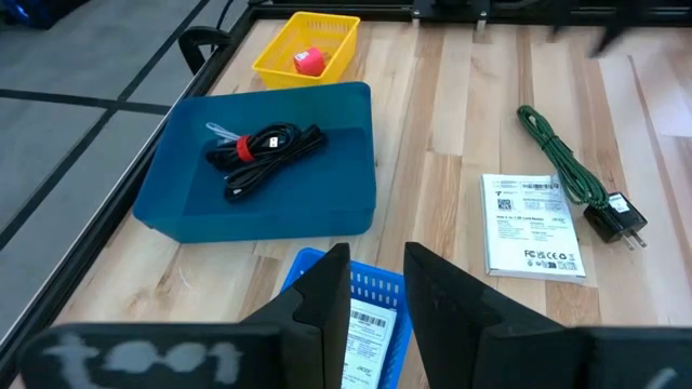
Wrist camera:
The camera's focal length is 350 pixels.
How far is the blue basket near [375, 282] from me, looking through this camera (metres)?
0.311 metres
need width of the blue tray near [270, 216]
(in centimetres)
26.4 centimetres
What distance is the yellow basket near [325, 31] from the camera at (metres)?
0.580 metres
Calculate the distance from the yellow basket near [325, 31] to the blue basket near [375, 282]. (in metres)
0.447 metres
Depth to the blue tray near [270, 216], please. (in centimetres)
35.3 centimetres
